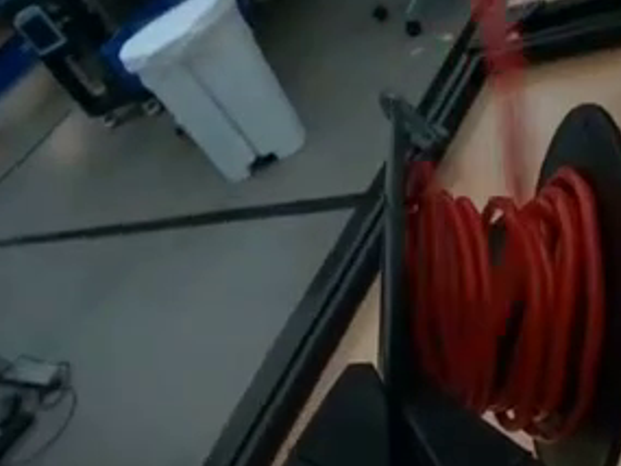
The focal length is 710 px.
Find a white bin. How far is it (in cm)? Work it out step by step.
Pixel: (192, 55)
Edges: (169, 11), (249, 165)
Apparent span = sqrt((249 - 169)^2 + (165 - 11)^2) = 174 px
Actual span ≈ 60.5 cm
Distance = focal length * actual span / apparent span = 710 * 60.5 / 174 = 246.9 cm
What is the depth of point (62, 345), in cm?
252.9
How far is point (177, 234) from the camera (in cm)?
267.2
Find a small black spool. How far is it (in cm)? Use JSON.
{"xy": [580, 458], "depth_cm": 12.6}
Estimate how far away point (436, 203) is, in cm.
12.9
